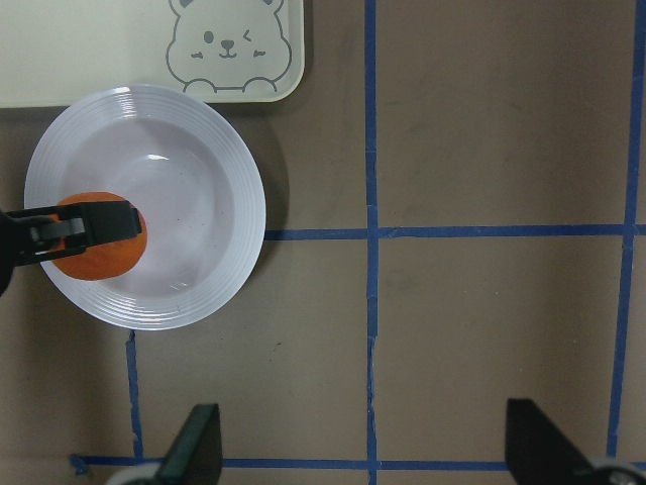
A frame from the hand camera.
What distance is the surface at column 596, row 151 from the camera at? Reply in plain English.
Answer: It's roughly 43 cm from the lens.
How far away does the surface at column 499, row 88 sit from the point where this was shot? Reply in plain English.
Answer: 42 cm, roughly.
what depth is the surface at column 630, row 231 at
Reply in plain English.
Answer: It's about 43 cm away.
